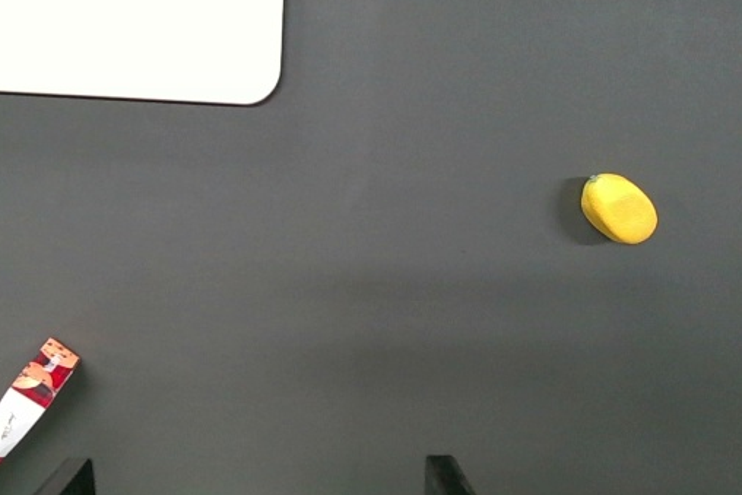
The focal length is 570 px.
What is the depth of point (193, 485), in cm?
67.5
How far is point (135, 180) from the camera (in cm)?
57.5
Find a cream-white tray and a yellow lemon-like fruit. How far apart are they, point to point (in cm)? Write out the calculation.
Cream-white tray: pixel (75, 8), depth ≈ 53.6 cm
Yellow lemon-like fruit: pixel (620, 208), depth ≈ 54.6 cm
Difference across the image ≈ 55.7 cm
Depth difference = 54.6 - 53.6 = 1.0 cm
Total distance = sqrt(difference across the image^2 + depth difference^2) = sqrt(55.7^2 + 1.0^2) = 55.7 cm
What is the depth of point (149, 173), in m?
0.573
